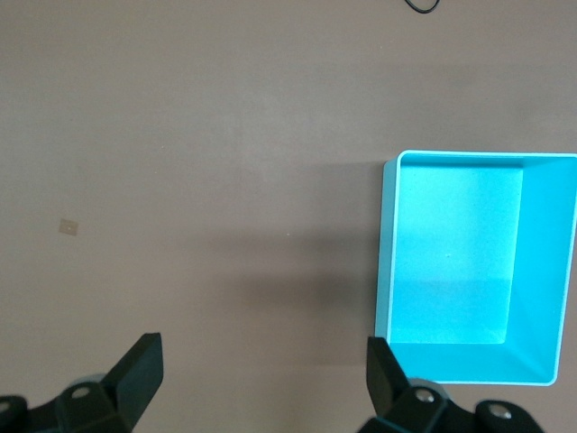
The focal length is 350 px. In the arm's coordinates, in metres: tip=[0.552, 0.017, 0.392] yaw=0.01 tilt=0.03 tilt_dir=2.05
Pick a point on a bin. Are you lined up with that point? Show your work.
Bin: pixel (388, 262)
Going straight down, the gripper lands at: (284, 232)
Offset right in the image ≈ 0.147 m
Offset up in the image ≈ -0.033 m
Image right, in the arm's axes = (cos(yaw), sin(yaw)) = (cos(0.01), sin(0.01)) = (1.000, 0.010)
Image up, in the arm's axes = (-sin(yaw), cos(yaw)) = (-0.010, 1.000)
Move = offset right * image right + offset up * image up = 0.147 * (1.000, 0.010) + (-0.033) * (-0.010, 1.000) = (0.147, -0.032) m
New position = tip + move = (0.552, 0.017) + (0.147, -0.032) = (0.699, -0.015) m
Distance to move = sqrt(0.147^2 + (-0.032)^2) = 0.150 m
Lined up (within 0.02 m)? 0.150 >= 0.02, so no
